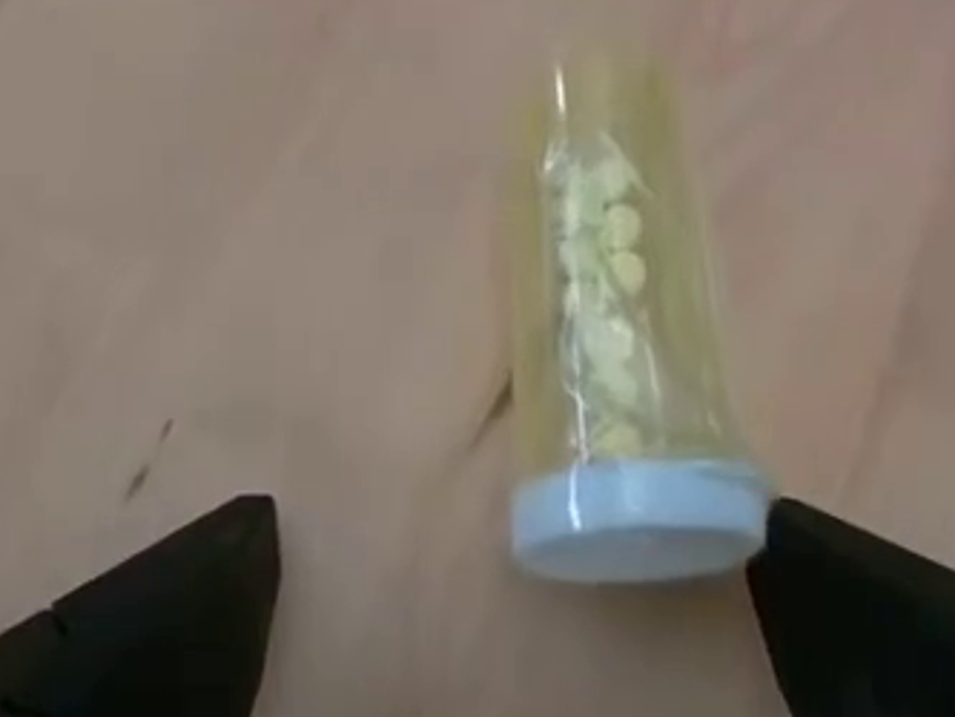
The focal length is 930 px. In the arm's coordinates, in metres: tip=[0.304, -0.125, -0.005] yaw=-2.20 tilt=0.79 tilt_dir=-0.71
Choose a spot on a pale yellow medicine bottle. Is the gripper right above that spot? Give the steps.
Pale yellow medicine bottle: at (635, 339)
Going straight down, the gripper lands at: (507, 555)
Error right in the picture: about 0.014 m
Error up in the picture: about 0.023 m
Picture right, in the arm's axes = (cos(yaw), sin(yaw)) = (cos(-2.20), sin(-2.20)) = (-0.589, -0.808)
Picture up, in the arm's axes = (-sin(yaw), cos(yaw)) = (0.808, -0.589)
Move = error right * picture right + error up * picture up = 0.014 * (-0.589, -0.808) + 0.023 * (0.808, -0.589) = (0.010, -0.025) m
Goal = tip + move = (0.304, -0.125) + (0.010, -0.025) = (0.314, -0.150) m
Distance to move = sqrt(0.010^2 + (-0.025)^2) = 0.027 m
Lined up (within 0.02 m)? 0.027 >= 0.02, so no
